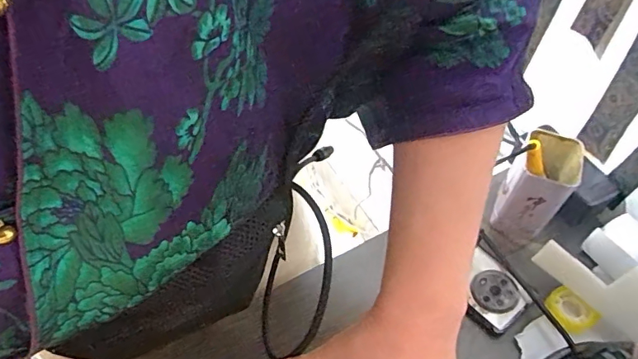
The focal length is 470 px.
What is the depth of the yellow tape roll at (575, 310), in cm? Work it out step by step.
Opposite edges: (550, 292), (590, 329)
Physical span ≈ 6.2 cm
Span in pixels = √((590 − 550)² + (329 − 292)²) = 54 px
Depth = focal length × physical span ÷ span in pixels = 470 × 6.2 ÷ 54 = 54.0 cm
